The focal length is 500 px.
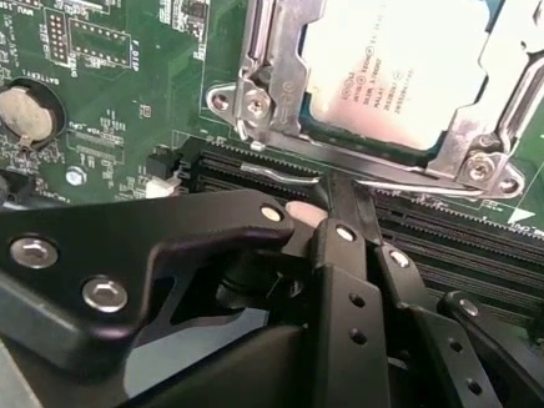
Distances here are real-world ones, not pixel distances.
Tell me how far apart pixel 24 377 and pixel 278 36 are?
10.6 centimetres

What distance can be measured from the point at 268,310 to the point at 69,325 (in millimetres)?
54

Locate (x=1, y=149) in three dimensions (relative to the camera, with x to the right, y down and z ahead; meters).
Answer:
(-0.103, -0.021, 0.197)

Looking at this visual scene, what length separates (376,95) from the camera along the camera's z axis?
13.9cm

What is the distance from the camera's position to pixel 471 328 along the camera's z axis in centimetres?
10.6

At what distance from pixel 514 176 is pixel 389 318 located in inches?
2.93

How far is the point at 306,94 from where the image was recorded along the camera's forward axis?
5.74 inches

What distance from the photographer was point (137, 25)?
15.4 centimetres

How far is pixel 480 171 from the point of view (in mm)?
147

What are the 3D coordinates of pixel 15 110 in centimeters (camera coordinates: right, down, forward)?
(-8.8, -3.2, 17.6)

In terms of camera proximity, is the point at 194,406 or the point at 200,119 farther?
the point at 200,119

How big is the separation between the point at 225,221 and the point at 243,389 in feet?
0.124

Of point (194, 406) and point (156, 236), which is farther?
point (156, 236)

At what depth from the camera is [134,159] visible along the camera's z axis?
18.3 centimetres

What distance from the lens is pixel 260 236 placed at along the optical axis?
4.17 inches

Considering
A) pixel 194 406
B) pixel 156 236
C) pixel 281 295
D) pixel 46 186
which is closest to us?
pixel 194 406

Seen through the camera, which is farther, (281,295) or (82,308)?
(281,295)

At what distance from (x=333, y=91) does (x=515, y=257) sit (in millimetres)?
87

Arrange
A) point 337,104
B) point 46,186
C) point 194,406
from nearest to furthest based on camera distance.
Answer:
1. point 194,406
2. point 337,104
3. point 46,186

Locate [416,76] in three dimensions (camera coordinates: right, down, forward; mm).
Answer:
(39, -35, 133)

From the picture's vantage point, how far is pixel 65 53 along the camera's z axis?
166 millimetres

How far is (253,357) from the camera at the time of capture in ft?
0.253

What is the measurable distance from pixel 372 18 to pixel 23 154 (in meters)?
0.142
